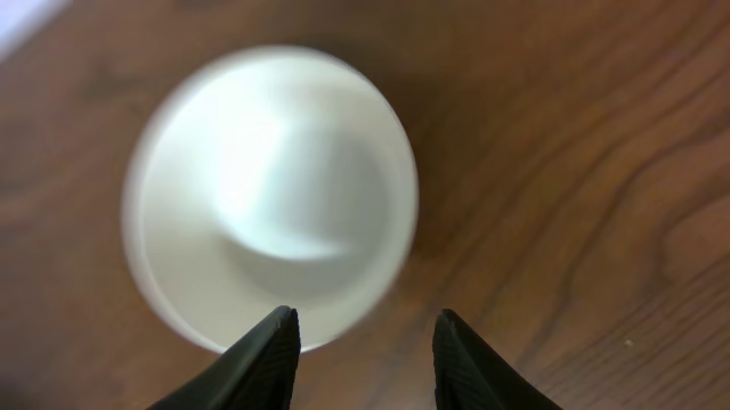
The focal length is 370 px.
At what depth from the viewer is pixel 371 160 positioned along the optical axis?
17.8 cm

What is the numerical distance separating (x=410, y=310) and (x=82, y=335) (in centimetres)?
18.2

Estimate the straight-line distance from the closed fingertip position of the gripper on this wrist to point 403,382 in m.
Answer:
0.082

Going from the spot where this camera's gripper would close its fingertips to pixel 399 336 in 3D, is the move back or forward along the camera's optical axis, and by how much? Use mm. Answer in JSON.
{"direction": "forward", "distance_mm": 71}

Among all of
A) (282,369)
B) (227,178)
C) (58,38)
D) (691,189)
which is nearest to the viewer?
(282,369)

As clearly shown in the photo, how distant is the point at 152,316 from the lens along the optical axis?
0.640ft

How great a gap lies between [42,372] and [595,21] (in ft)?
1.107

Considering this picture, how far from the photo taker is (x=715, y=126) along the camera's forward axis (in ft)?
0.490

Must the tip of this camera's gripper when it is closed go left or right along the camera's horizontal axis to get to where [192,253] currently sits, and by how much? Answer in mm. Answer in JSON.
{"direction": "left", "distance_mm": 79}

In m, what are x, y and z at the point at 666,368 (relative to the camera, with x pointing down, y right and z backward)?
(0.064, 0.117, -0.141)

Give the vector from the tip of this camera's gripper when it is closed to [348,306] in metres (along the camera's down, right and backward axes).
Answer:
(0.012, -0.006, -0.074)

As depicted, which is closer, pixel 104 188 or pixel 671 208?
pixel 671 208

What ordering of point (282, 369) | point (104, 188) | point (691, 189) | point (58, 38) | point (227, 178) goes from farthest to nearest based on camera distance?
point (58, 38) > point (104, 188) > point (227, 178) > point (691, 189) > point (282, 369)

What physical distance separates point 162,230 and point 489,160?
0.494 feet

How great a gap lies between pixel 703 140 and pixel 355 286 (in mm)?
157

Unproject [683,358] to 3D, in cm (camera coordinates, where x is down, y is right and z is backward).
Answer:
(5.9, 12.3, -14.0)

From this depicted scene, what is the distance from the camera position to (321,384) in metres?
0.170

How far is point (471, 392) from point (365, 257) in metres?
0.110

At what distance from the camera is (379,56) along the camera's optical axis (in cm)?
18.7

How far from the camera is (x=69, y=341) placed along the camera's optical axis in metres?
0.204

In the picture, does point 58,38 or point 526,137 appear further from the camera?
point 58,38

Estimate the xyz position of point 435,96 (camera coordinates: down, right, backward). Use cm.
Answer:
(-5.2, 3.5, -17.8)

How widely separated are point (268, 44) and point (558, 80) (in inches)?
5.84

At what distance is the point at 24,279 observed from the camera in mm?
218

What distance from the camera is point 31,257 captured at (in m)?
0.219

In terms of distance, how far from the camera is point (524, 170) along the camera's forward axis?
164 mm

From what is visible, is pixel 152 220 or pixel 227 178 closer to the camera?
pixel 152 220
